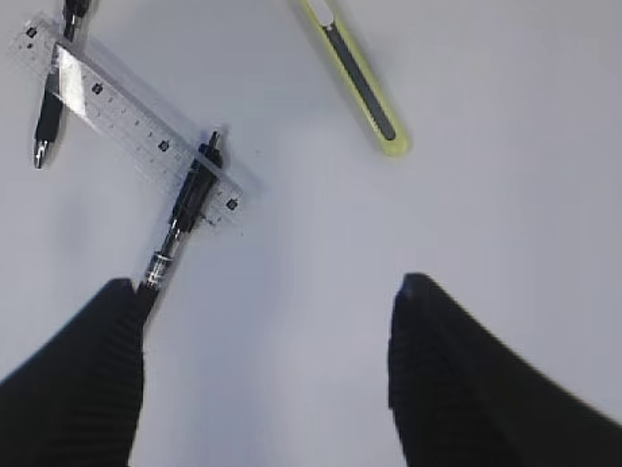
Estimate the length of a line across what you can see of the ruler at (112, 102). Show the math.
Actual span ≈ 16.2 cm
Edges: (24, 25), (240, 213)
Span in pixels = √((240 - 24)² + (213 - 25)²) = 286 px
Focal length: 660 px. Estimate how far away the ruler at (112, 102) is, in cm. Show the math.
Depth = focal length · actual span / span in pixels = 660 · 16.2 / 286 = 37.4 cm
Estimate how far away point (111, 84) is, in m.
0.372
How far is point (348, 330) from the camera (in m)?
0.361
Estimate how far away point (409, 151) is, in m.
0.362
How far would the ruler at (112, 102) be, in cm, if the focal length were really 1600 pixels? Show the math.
Depth = focal length · actual span / span in pixels = 1600 · 16.2 / 286 = 90.6 cm
